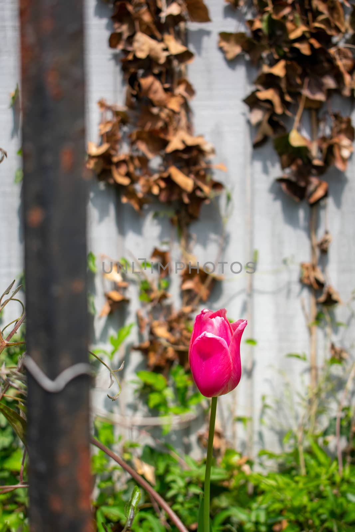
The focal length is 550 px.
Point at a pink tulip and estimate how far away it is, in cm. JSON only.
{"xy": [216, 352], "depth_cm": 40.5}
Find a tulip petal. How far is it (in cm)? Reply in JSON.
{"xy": [236, 353], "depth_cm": 41.2}
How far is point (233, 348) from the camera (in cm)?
41.2
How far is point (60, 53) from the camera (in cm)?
30.2
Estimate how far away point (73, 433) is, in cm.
30.9
